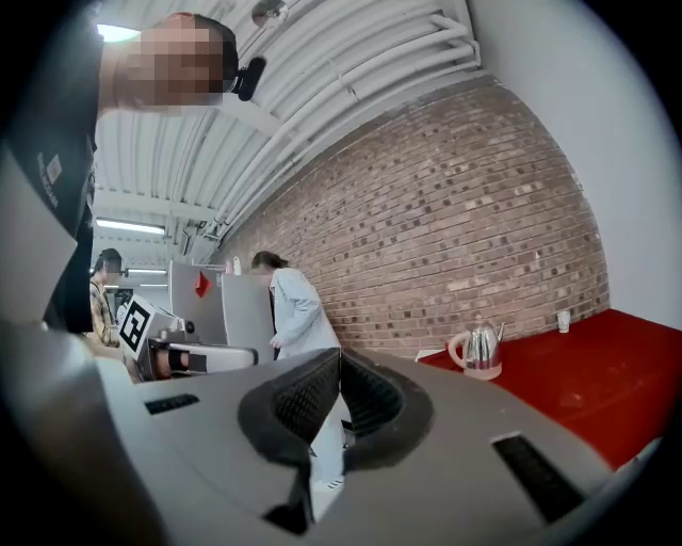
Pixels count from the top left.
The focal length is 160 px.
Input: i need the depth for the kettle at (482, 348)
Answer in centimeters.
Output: about 45.6 centimeters
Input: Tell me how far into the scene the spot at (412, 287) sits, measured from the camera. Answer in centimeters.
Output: about 90.7 centimeters
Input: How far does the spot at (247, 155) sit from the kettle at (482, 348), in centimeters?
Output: about 251.5 centimeters
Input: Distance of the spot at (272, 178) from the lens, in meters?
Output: about 1.540 meters
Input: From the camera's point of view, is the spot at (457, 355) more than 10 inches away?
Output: yes
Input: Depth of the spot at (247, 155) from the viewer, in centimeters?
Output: about 148.6 centimeters
